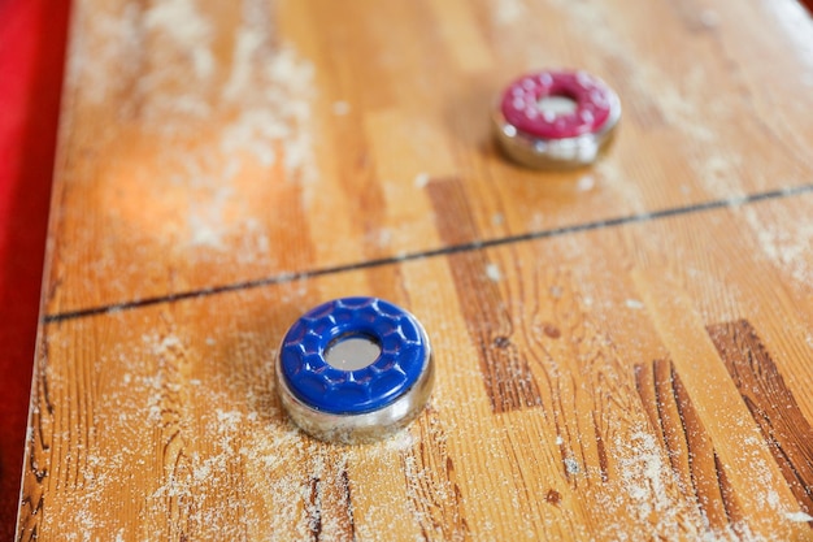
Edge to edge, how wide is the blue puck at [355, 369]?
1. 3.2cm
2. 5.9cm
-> 2
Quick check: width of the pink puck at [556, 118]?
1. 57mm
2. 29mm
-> 1
